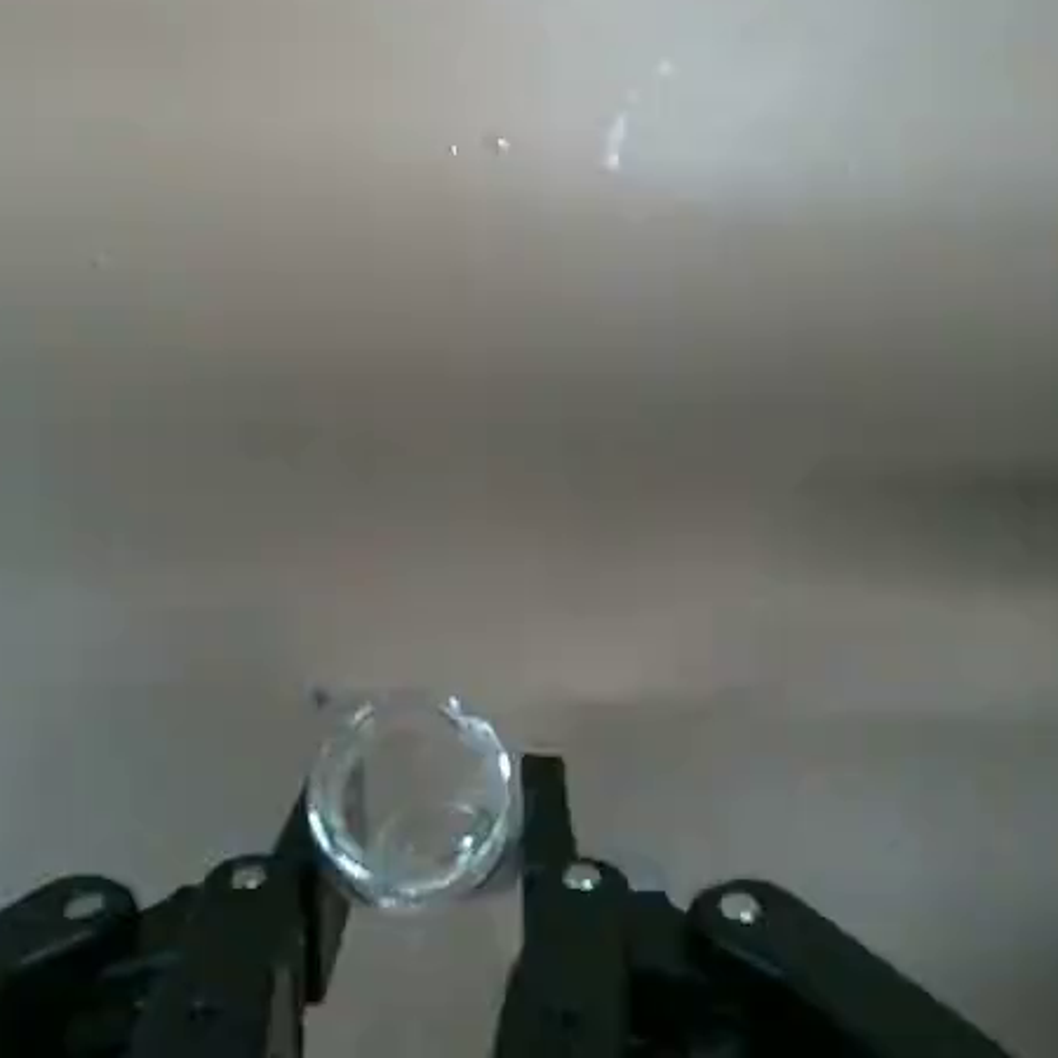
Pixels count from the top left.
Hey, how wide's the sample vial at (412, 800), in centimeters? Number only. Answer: 3.1
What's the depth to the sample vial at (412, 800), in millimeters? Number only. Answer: 127
